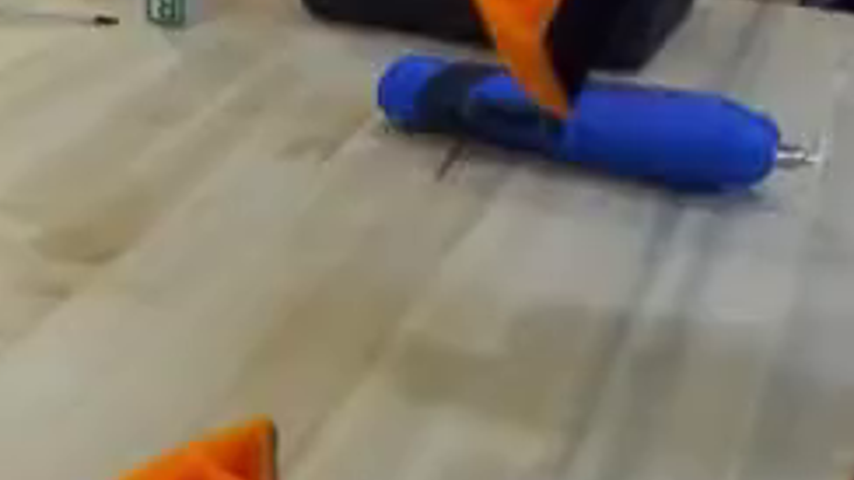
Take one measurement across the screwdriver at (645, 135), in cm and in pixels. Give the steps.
True span ≈ 23.2 cm
Endpoints: (379, 91), (810, 163)
Span in pixels = √((810 - 379)² + (163 - 91)²) = 437 px
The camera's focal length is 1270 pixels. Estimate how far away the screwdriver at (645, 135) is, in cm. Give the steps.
Depth = focal length × true span / span in pixels = 1270 × 23.2 / 437 = 67.4 cm
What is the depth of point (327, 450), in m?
0.47
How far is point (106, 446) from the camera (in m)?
0.47
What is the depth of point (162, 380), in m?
0.51
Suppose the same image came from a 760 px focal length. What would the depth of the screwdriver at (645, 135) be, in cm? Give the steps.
Depth = focal length × true span / span in pixels = 760 × 23.2 / 437 = 40.3 cm
